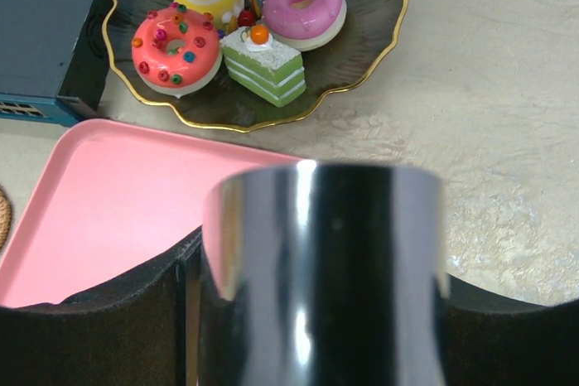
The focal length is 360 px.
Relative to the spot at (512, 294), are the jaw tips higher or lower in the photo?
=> Higher.
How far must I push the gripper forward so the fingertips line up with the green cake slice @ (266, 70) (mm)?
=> Approximately 138 mm.
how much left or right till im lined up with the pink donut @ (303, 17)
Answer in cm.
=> Right: 1.3 cm.
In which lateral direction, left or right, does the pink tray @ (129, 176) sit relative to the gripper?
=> Left.
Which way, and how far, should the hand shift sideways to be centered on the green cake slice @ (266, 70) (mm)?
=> Left: 14 mm.
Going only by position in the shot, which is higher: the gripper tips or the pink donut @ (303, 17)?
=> The pink donut @ (303, 17).
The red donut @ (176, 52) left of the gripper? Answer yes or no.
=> Yes.
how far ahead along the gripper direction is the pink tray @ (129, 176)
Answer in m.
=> Approximately 0.109 m.
